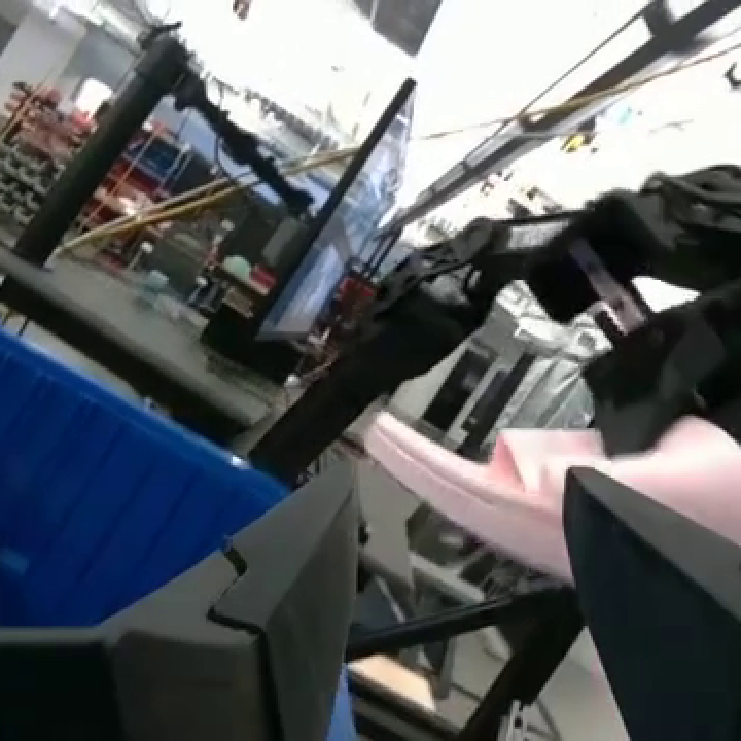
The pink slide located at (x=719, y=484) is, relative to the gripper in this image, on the right.
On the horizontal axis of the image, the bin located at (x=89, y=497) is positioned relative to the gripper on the left.
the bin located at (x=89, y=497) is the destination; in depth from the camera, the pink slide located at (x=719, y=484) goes farther
